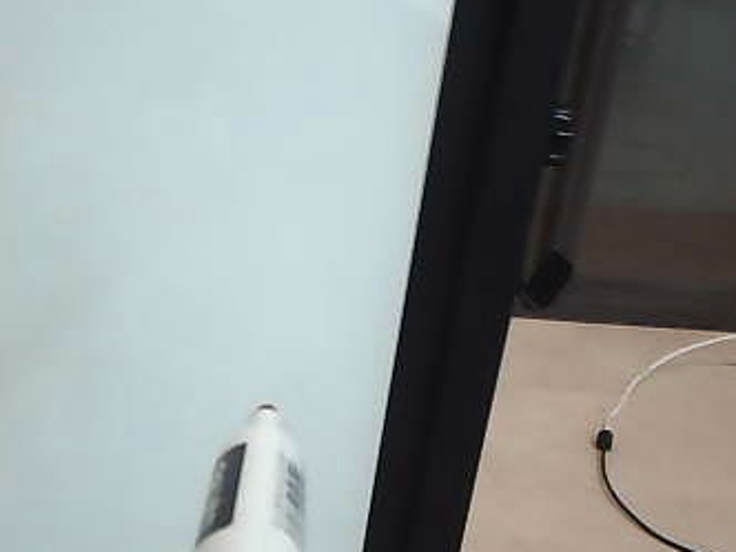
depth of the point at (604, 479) 184.1 cm.
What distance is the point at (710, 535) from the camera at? 173.5 cm.
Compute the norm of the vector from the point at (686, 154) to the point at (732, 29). 27.8 cm.
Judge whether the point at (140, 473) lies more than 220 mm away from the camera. Yes.
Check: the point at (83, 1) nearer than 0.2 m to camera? No.
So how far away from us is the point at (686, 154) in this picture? 227.0 cm.
